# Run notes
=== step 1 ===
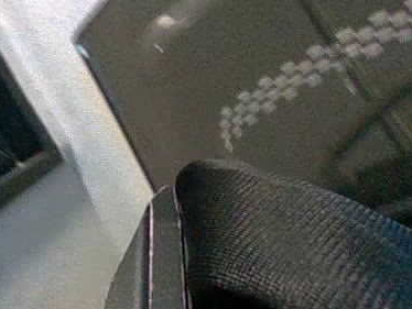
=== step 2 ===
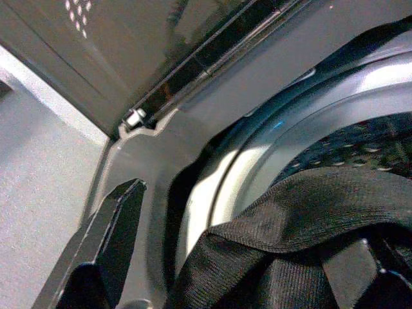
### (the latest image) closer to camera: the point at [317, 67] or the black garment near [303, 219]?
the black garment near [303, 219]

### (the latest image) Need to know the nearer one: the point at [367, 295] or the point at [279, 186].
the point at [367, 295]

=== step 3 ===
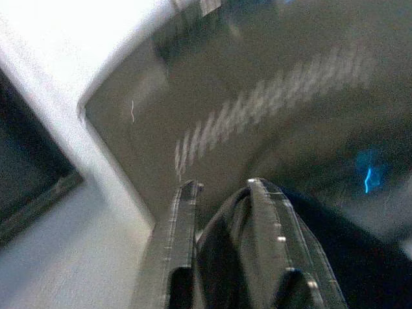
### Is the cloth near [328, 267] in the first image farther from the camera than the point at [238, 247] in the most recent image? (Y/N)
N

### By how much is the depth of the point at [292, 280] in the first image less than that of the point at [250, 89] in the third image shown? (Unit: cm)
25 cm

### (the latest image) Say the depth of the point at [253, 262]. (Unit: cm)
around 9 cm

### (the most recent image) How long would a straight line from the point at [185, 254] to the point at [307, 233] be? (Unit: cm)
around 4 cm

